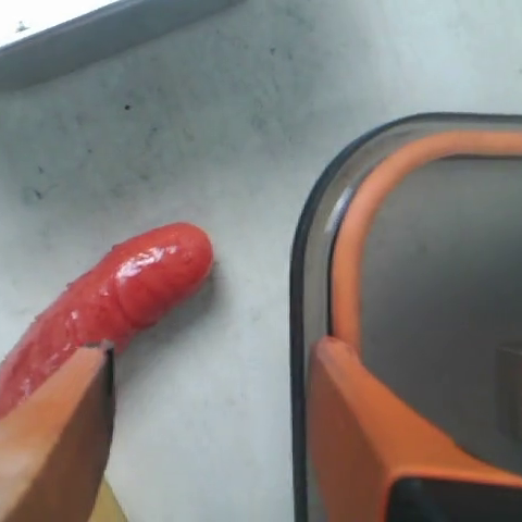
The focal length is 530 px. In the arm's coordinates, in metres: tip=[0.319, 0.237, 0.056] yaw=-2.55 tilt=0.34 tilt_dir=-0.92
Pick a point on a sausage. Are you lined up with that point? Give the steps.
Sausage: at (102, 315)
Spot straight below the gripper: (213, 324)
Gap right in the image: about -0.034 m
Gap up in the image: about 0.006 m
Image right, in the arm's axes = (cos(yaw), sin(yaw)) = (cos(-2.55), sin(-2.55)) = (-0.830, -0.558)
Image up, in the arm's axes = (-sin(yaw), cos(yaw)) = (0.558, -0.830)
Move = gap right * image right + gap up * image up = -0.034 * (-0.830, -0.558) + 0.006 * (0.558, -0.830) = (0.032, 0.014) m
Goal = tip + move = (0.319, 0.237) + (0.032, 0.014) = (0.351, 0.251) m
Distance to move = sqrt(0.032^2 + 0.014^2) = 0.035 m
Lined up (within 0.02 m)? 0.035 >= 0.02, so no
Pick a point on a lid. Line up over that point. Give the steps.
Lid: at (445, 306)
Spot straight below the gripper: (213, 324)
Gap right in the image: about 0.080 m
Gap up in the image: about 0.009 m
Image right, in the arm's axes = (cos(yaw), sin(yaw)) = (cos(-2.55), sin(-2.55)) = (-0.830, -0.558)
Image up, in the arm's axes = (-sin(yaw), cos(yaw)) = (0.558, -0.830)
Move = gap right * image right + gap up * image up = 0.080 * (-0.830, -0.558) + 0.009 * (0.558, -0.830) = (-0.061, -0.052) m
Goal = tip + move = (0.319, 0.237) + (-0.061, -0.052) = (0.258, 0.185) m
Distance to move = sqrt((-0.061)^2 + (-0.052)^2) = 0.080 m
Lined up before moving (within 0.02 m)? 0.080 >= 0.02, so no
